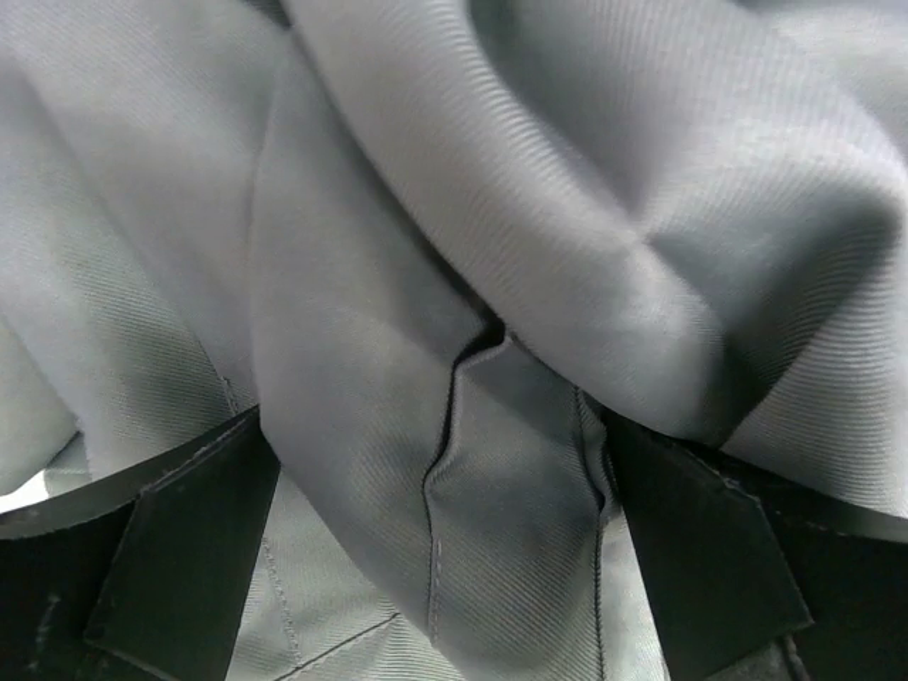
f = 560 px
**Question:** Please estimate the fingertips' distance from the fabric at 449,195.
**Answer:** 2.7 in.

